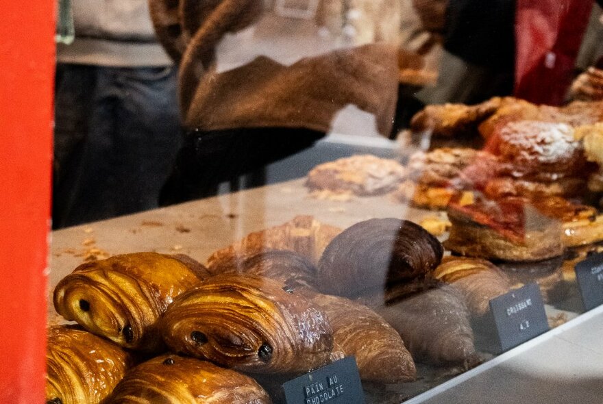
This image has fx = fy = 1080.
| measured depth of the golden pastry crust at pixel [249, 326] | 26.3 inches |
| the point at [11, 323]–the golden pastry crust at pixel [249, 326] distance | 6.8 inches |
| est. distance the point at [138, 280] to the point at [568, 257] | 17.6 inches |
| the point at [11, 323] camera range | 21.1 inches |
| depth offset the point at [469, 301] relative to the point at [138, 280] | 5.8 inches |
| the point at [568, 257] z distance from camera | 39.1 inches |
